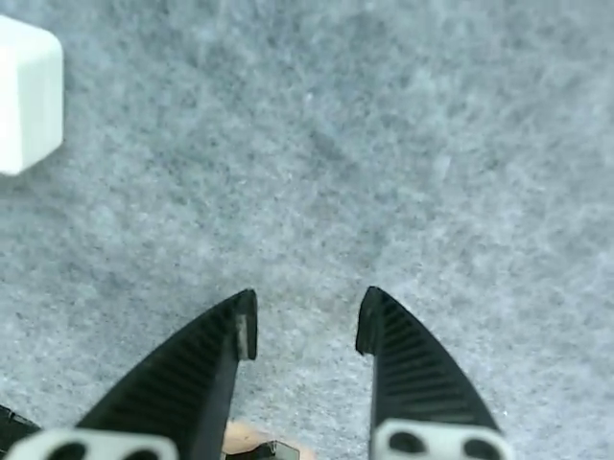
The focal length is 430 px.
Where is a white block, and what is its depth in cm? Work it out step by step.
Position in the image: (29, 96)
Edge pixels: (32, 25), (32, 165)
Span in the image = 165 − 25 = 140 px
Actual span ≈ 3.2 cm
Depth = focal length × actual span ÷ span in the image = 430 × 3.2 ÷ 140 = 9.8 cm
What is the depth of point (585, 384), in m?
0.16
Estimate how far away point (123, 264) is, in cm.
13.8
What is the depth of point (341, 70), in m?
0.10
